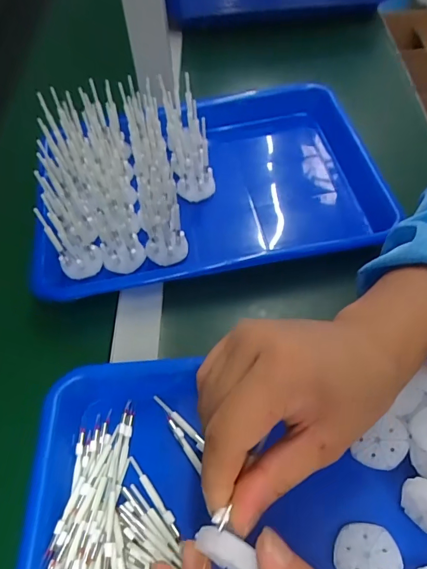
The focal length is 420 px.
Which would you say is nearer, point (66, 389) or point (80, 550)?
point (80, 550)

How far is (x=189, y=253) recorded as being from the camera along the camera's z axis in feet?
1.317

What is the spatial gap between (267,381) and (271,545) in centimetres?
6.8

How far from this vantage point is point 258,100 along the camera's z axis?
1.709ft

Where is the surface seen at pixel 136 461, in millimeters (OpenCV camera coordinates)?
(-55, 129, 278)

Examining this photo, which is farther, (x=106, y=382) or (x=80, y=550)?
(x=106, y=382)

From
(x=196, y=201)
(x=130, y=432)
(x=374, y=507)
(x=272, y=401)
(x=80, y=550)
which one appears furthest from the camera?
(x=196, y=201)

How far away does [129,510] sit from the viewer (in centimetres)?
25.3

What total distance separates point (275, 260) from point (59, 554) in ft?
0.899

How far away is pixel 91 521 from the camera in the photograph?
0.240m

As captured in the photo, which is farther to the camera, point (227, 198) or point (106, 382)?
point (227, 198)

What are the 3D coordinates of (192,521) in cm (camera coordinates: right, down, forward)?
(-1.4, 15.7, 24.7)

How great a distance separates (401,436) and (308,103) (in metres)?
0.398

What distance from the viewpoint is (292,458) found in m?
0.188

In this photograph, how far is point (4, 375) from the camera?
21.43 inches

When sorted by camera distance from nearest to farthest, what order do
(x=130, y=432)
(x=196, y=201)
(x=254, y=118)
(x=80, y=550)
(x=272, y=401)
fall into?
1. (x=272, y=401)
2. (x=80, y=550)
3. (x=130, y=432)
4. (x=196, y=201)
5. (x=254, y=118)

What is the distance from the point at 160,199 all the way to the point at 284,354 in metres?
0.264

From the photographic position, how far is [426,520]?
0.755ft

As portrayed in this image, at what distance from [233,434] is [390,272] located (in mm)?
178

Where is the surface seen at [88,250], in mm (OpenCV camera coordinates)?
(-113, -25, 391)

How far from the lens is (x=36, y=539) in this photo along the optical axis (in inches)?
9.31

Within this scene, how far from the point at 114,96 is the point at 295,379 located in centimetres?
39.0

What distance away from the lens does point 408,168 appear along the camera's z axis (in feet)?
3.156
